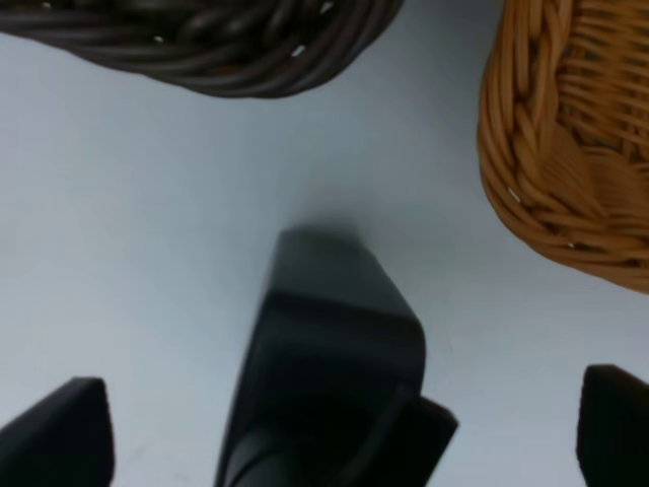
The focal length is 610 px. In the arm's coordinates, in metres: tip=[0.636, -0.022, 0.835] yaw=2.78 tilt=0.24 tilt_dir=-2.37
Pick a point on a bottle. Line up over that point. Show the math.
Bottle: at (325, 346)
Where the gripper would land: (347, 403)
Offset right in the image ≈ -0.004 m
Offset up in the image ≈ 0.011 m
Image right, in the arm's axes = (cos(yaw), sin(yaw)) = (cos(2.78), sin(2.78)) = (-0.935, 0.354)
Image up, in the arm's axes = (-sin(yaw), cos(yaw)) = (-0.354, -0.935)
Move = offset right × image right + offset up × image up = -0.004 × (-0.935, 0.354) + 0.011 × (-0.354, -0.935) = (0.000, -0.012) m
Goal = tip + move = (0.636, -0.022) + (0.000, -0.012) = (0.636, -0.034) m
Length of the move = √(0.000² + (-0.012)²) = 0.012 m
Lined up to begin with (within 0.02 m)? 0.012 < 0.02, so yes
